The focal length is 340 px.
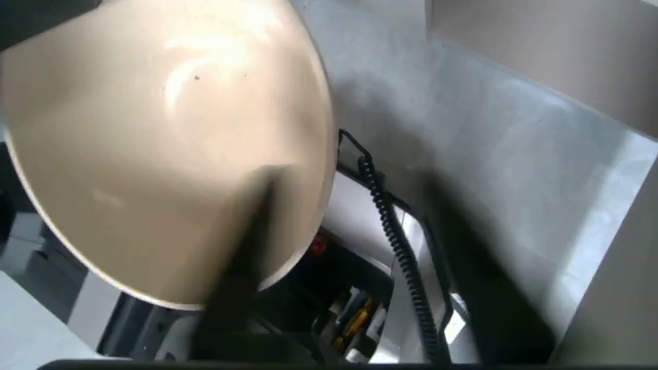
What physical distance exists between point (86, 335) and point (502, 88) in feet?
2.579

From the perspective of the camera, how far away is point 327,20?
0.730 m

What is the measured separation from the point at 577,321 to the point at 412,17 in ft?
1.736

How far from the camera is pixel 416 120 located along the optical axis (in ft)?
2.281

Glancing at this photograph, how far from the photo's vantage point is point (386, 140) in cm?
72.0

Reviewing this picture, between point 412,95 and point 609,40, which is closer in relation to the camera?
point 609,40

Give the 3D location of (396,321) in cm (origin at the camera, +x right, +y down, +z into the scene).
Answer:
(9.6, 19.3, 47.1)

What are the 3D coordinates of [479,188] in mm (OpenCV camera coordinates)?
(303, 8, 670)

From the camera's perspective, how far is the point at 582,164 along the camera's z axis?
610mm

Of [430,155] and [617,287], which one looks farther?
[430,155]

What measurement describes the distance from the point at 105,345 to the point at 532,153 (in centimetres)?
76.1

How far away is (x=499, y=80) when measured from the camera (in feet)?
2.098

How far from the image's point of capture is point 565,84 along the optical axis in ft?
1.645

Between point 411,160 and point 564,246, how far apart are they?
328 mm

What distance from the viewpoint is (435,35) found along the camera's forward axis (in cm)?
55.4

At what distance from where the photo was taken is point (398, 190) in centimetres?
71.8

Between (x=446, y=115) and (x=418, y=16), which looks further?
(x=446, y=115)

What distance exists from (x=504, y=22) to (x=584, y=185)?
0.337m

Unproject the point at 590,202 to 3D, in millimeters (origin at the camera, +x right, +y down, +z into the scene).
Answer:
(483, 34, 612)

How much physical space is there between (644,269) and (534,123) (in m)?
0.303

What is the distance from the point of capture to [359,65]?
2.362 ft
